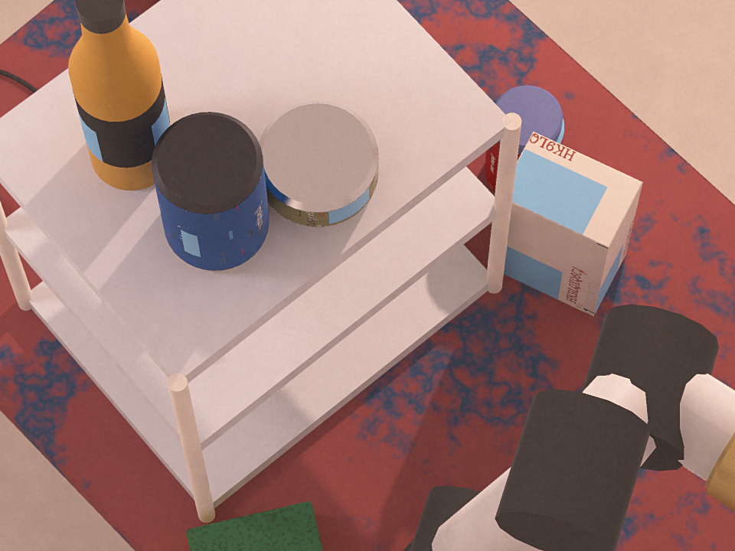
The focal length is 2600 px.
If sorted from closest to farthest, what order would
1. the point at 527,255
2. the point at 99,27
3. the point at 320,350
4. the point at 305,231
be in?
the point at 99,27, the point at 305,231, the point at 320,350, the point at 527,255

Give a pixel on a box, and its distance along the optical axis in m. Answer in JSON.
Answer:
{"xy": [568, 223], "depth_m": 2.008}

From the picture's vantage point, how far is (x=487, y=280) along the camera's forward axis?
2.132m

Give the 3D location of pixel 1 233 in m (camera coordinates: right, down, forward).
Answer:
(-0.281, -0.033, 1.990)

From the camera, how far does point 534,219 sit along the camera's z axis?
2.022m

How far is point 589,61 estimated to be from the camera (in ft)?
9.696

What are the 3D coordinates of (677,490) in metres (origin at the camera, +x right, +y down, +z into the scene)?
(0.249, 0.172, 2.085)

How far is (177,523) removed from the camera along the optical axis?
2.077 meters

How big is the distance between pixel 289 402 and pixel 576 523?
0.502m

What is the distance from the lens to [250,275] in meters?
1.809

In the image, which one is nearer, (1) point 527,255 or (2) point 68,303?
(2) point 68,303

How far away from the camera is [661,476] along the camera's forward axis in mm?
2089

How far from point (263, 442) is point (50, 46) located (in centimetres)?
41.0

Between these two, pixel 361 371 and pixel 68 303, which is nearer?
pixel 68 303

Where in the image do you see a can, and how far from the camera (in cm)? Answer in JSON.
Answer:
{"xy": [319, 163], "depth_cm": 180.2}

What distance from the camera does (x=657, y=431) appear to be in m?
1.699

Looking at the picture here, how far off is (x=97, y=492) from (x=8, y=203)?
0.267 meters

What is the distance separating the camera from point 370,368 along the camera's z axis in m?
2.106

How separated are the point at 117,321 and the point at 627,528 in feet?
1.459
